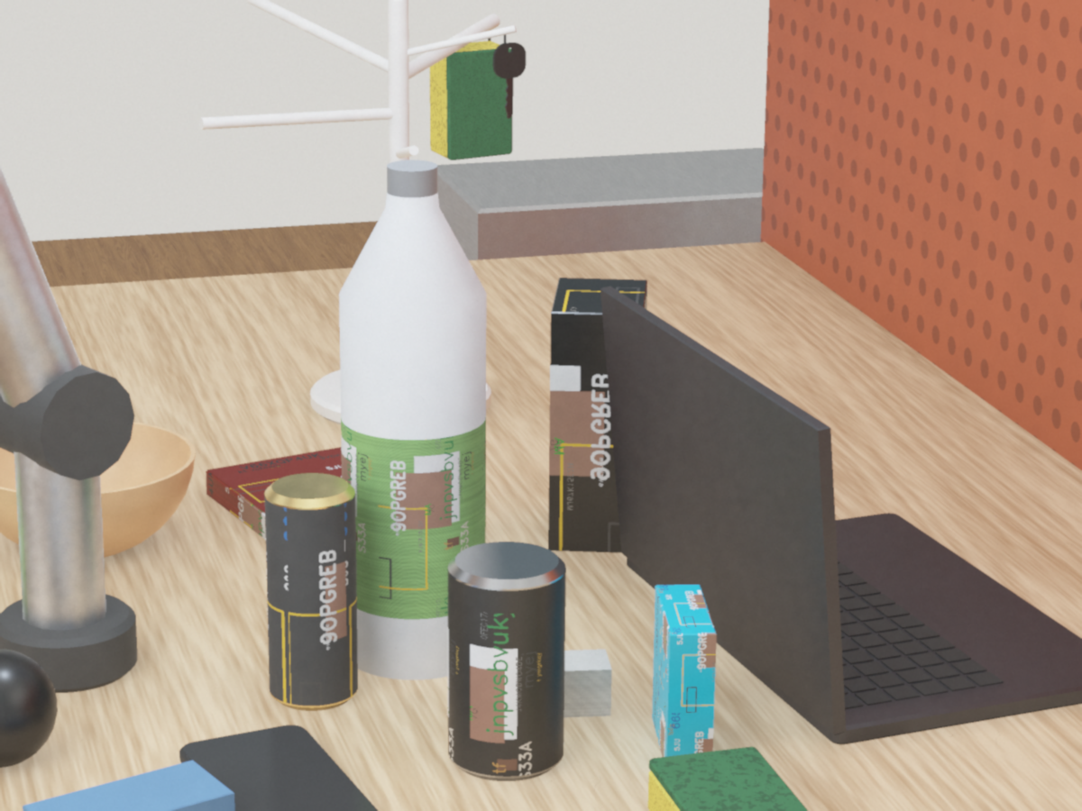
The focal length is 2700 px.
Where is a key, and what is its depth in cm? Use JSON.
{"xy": [509, 68], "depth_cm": 206.0}
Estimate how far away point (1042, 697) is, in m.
1.608
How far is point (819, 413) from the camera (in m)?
2.147
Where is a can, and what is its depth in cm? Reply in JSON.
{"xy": [311, 591], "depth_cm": 157.4}
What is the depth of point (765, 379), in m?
2.229
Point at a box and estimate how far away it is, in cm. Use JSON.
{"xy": [582, 419], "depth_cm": 182.3}
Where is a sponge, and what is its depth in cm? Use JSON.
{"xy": [469, 105], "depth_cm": 216.9}
